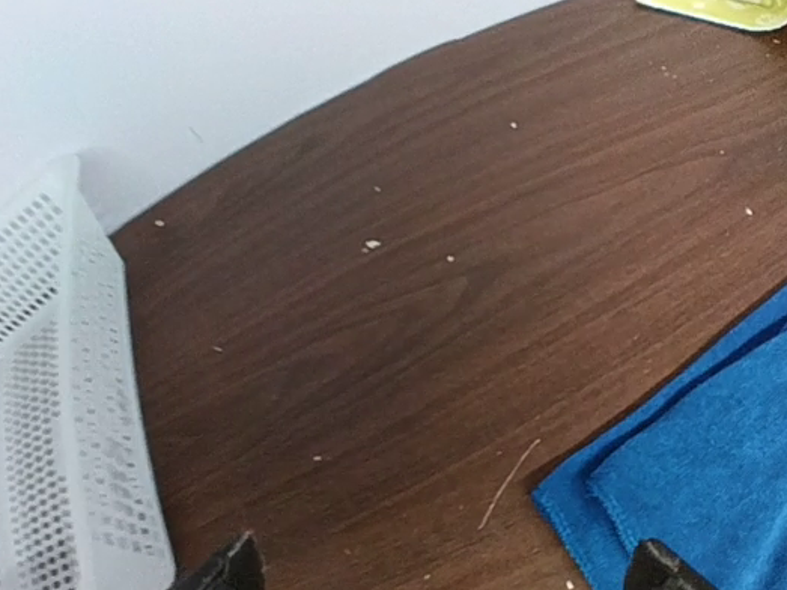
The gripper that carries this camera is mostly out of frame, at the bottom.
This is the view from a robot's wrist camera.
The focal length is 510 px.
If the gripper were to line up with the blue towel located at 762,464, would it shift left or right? It's right for the blue towel located at 762,464.
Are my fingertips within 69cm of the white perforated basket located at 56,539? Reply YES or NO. YES
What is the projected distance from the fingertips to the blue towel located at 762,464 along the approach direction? 3.8in forward.
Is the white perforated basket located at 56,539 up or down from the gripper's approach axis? It's down.
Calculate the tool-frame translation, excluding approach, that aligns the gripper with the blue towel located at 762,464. The gripper should go 6.2in right and 2.7in down.
